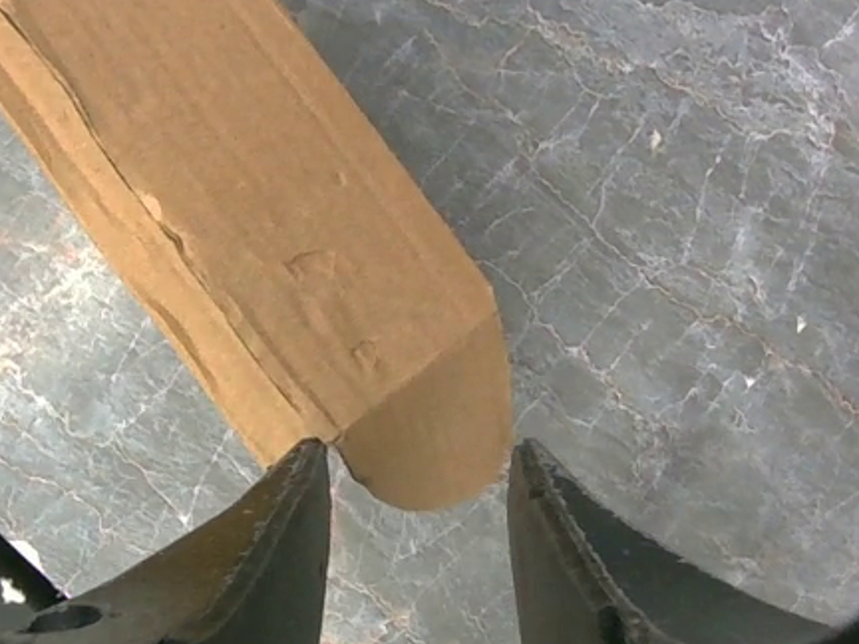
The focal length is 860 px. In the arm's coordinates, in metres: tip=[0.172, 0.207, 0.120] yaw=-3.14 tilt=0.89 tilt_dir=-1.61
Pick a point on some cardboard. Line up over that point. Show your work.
Cardboard: pixel (275, 241)
Spot straight below the gripper: (414, 445)
Error right in the image ~ -0.025 m
Error up in the image ~ 0.038 m
Image right, in the arm's axes = (cos(yaw), sin(yaw)) = (cos(-3.14), sin(-3.14)) = (-1.000, -0.002)
Image up, in the arm's axes = (-sin(yaw), cos(yaw)) = (0.002, -1.000)
Move = error right * image right + error up * image up = -0.025 * (-1.000, -0.002) + 0.038 * (0.002, -1.000) = (0.025, -0.038) m
Target = tip + move = (0.172, 0.207) + (0.025, -0.038) = (0.197, 0.169) m
Length of the move = sqrt(0.025**2 + (-0.038)**2) = 0.045 m
Lined up before moving (within 0.02 m)? 0.045 >= 0.02, so no
